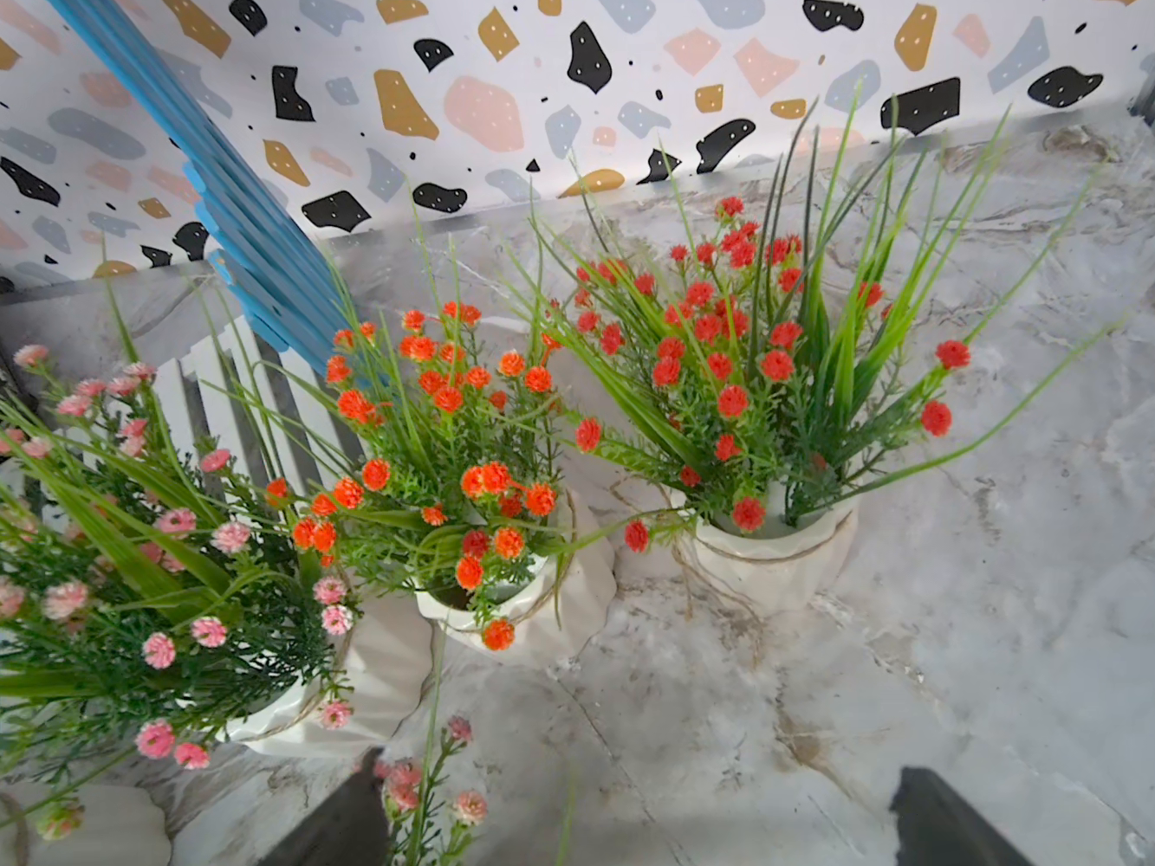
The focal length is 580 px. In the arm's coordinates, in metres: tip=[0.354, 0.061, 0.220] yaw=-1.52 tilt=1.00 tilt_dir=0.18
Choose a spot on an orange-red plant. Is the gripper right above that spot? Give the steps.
Orange-red plant: at (742, 386)
Where the gripper would land: (735, 823)
Error right in the image: about 0.021 m
Error up in the image: about 0.104 m
Image right, in the arm's axes = (cos(yaw), sin(yaw)) = (cos(-1.52), sin(-1.52)) = (0.051, -0.999)
Image up, in the arm's axes = (-sin(yaw), cos(yaw)) = (0.999, 0.051)
Move = error right * image right + error up * image up = 0.021 * (0.051, -0.999) + 0.104 * (0.999, 0.051) = (0.105, -0.016) m
New position = tip + move = (0.354, 0.061) + (0.105, -0.016) = (0.459, 0.045) m
Length of the move = sqrt(0.105^2 + (-0.016)^2) = 0.106 m
Lined up (within 0.02 m)? 0.106 >= 0.02, so no
